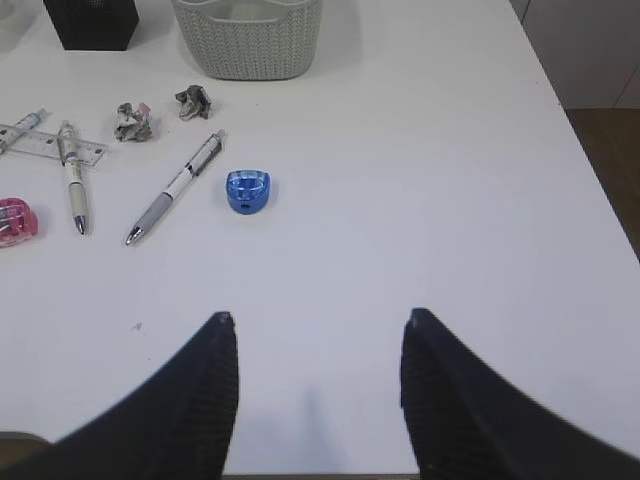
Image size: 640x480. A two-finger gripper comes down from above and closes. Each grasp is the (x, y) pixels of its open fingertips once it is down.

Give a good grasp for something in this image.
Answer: [[215, 200], [284, 189]]

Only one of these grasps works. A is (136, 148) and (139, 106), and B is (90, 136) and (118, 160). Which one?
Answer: A

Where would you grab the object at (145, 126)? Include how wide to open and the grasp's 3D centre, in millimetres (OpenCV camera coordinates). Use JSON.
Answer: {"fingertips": [[112, 120], [152, 144]], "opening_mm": 57, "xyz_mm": [-183, -86, 477]}

